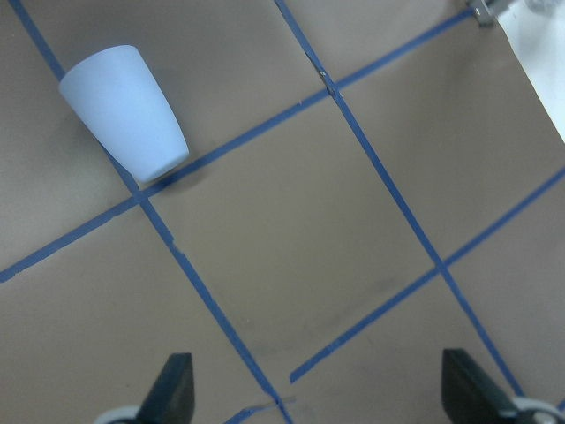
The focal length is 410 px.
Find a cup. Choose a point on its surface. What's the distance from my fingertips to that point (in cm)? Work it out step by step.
Where the fingertips would meet: at (315, 362), depth: about 16.0 cm
Cup: at (112, 92), depth: about 34.7 cm
Forward = object depth - fingertip depth = 34.7 - 16.0 = 18.7 cm
Right of the fingertips: about -16.0 cm
Down from the fingertips: about -16.0 cm
Total distance = sqrt(forward^2 + right^2 + down^2) = sqrt(18.7^2 + (-16.0)^2 + (-16.0)^2) = 29.4 cm
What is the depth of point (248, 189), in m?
0.44
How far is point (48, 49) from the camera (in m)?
0.40
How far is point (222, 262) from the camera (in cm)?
42.8
